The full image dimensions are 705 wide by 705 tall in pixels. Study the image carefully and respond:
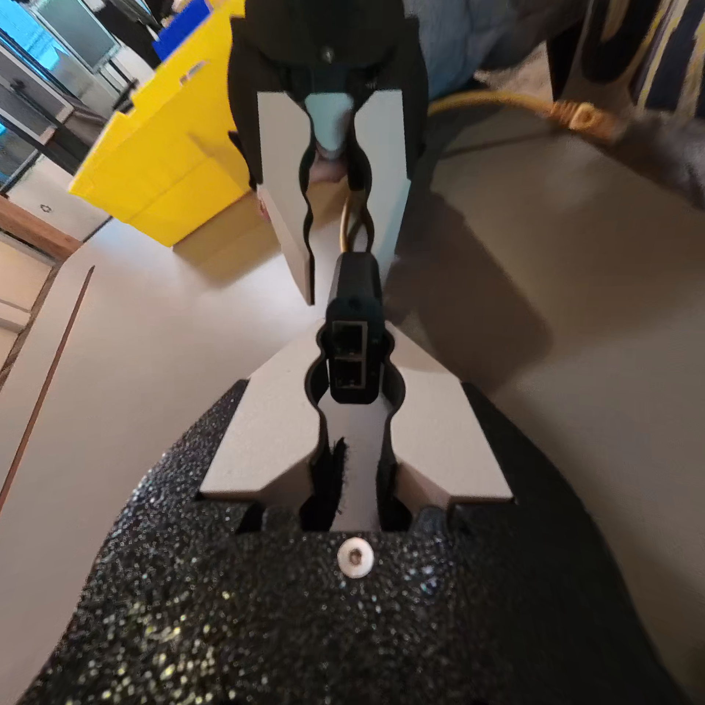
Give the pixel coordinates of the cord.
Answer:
(345, 225)

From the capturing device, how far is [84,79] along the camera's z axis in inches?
168.43

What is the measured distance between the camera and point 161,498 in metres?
0.06

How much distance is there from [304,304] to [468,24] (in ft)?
0.69

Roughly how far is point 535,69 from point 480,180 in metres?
0.11

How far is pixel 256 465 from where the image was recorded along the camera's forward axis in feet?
0.22

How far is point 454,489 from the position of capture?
6.3 centimetres

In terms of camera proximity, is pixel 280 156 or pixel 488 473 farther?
pixel 280 156

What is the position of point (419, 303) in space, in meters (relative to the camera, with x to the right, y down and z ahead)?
(0.039, -0.028, 0.170)

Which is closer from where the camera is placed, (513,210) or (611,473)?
(611,473)

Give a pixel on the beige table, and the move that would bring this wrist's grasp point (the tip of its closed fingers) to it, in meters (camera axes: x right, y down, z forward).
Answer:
[152, 343], offset (-0.204, 0.008, 0.151)

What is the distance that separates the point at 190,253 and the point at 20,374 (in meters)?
0.38

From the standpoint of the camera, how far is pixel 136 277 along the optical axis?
0.40 m

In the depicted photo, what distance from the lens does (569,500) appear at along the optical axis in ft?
0.20

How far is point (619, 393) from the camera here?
0.365ft

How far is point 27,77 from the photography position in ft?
4.09

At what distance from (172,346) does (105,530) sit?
0.15m

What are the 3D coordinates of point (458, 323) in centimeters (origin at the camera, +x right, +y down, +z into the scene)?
(5.5, -1.5, 15.4)

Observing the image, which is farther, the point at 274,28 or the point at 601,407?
the point at 274,28

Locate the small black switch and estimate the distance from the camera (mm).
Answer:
(351, 358), 112 mm
